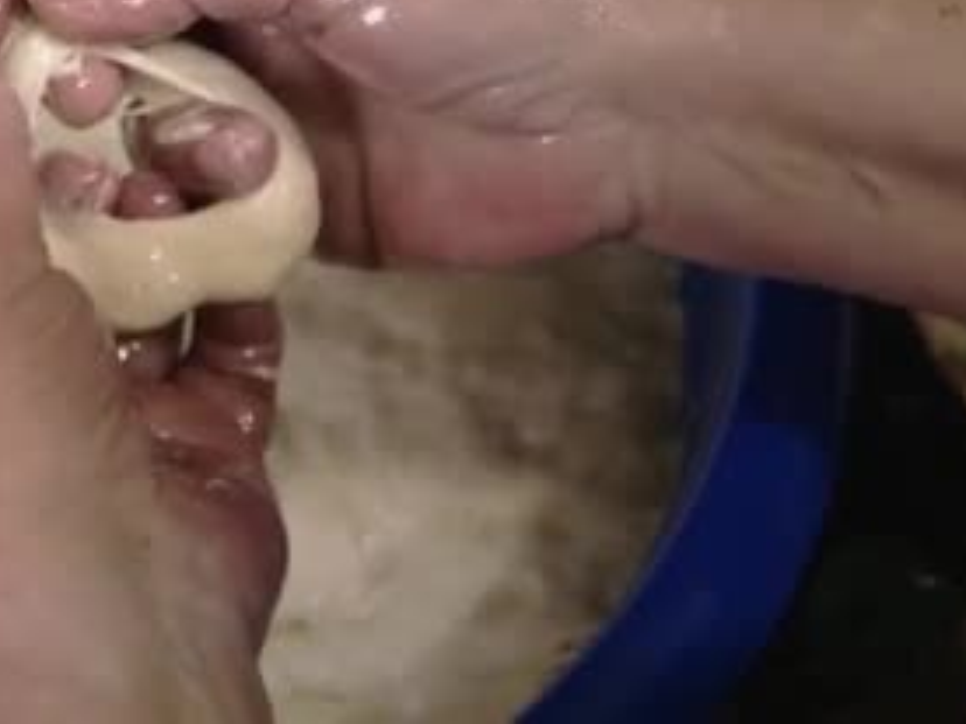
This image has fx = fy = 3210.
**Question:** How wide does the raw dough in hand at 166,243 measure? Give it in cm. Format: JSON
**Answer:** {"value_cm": 7.0}

